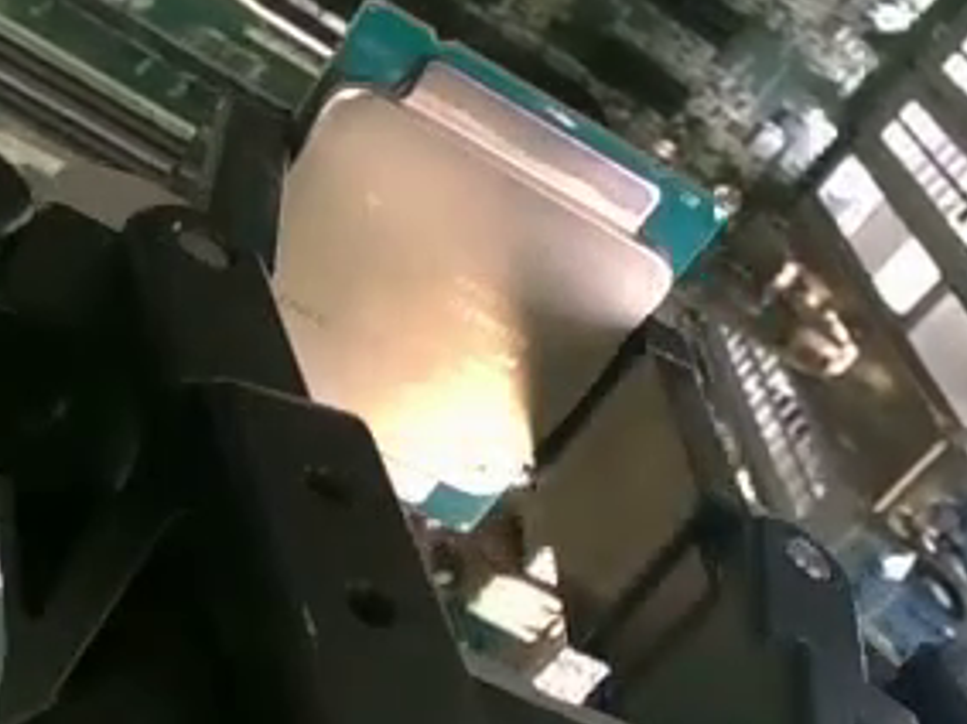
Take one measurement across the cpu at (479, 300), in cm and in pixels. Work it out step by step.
Physical span ≈ 4.0 cm
Edge pixels: (281, 182), (595, 370)
Span in pixels = √((595 - 281)² + (370 - 182)²) = 366 px
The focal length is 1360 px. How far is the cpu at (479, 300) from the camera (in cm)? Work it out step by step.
Distance from the camera = focal length × physical span / span in pixels = 1360 × 4.0 / 366 = 14.9 cm
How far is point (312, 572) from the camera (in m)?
0.078
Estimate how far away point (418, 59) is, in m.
0.132
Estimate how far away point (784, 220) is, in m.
0.342
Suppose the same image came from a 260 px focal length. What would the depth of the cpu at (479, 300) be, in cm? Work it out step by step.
Distance from the camera = focal length × physical span / span in pixels = 260 × 4.0 / 366 = 2.8 cm
